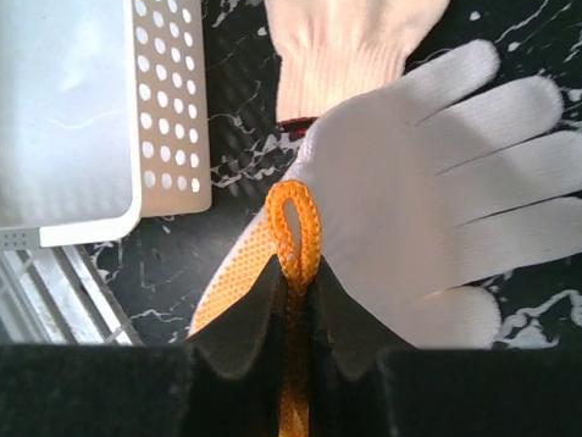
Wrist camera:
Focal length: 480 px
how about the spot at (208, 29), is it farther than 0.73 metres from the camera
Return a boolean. false
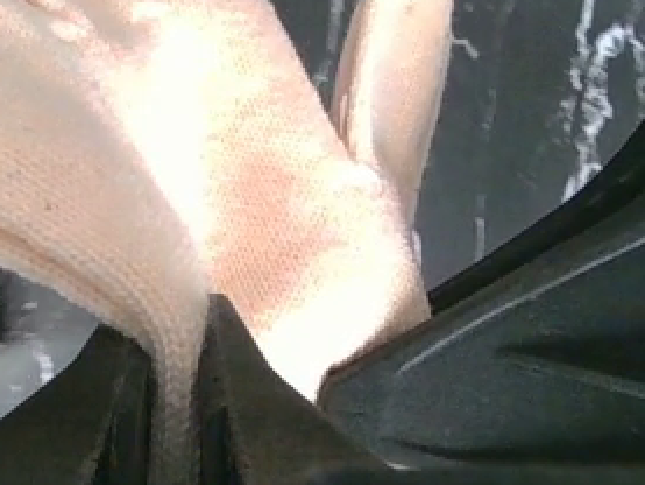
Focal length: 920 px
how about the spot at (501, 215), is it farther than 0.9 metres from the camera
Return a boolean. false
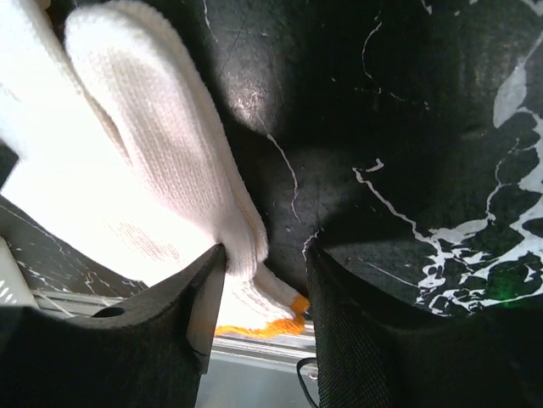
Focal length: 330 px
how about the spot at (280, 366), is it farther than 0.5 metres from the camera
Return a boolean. false
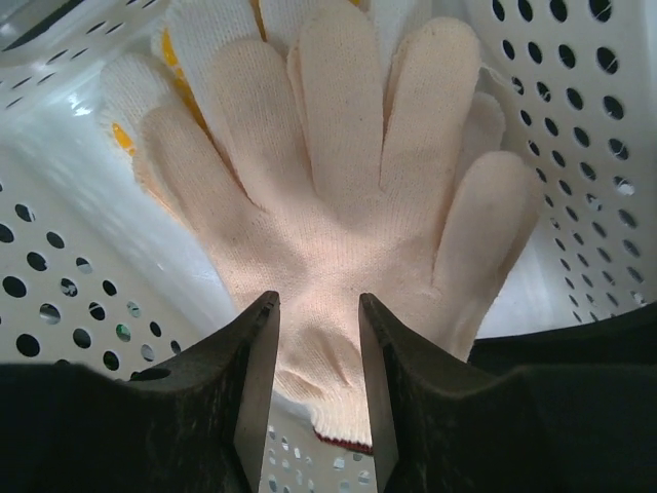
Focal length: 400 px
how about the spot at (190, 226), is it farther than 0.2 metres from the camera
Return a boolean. false
